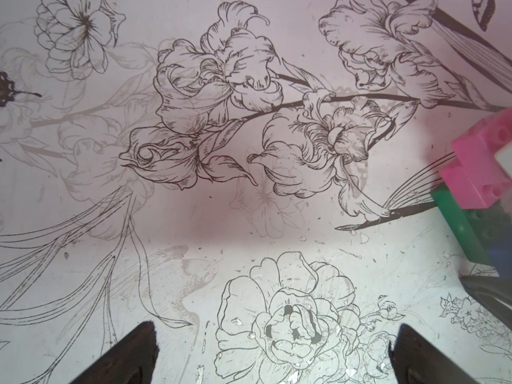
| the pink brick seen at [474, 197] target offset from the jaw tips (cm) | right: 12.6 / up: 2.1 / forward: 7.5 |
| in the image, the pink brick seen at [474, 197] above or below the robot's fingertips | above |
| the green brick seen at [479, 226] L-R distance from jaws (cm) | right: 14.4 |
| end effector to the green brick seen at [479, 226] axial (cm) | 8.1 |
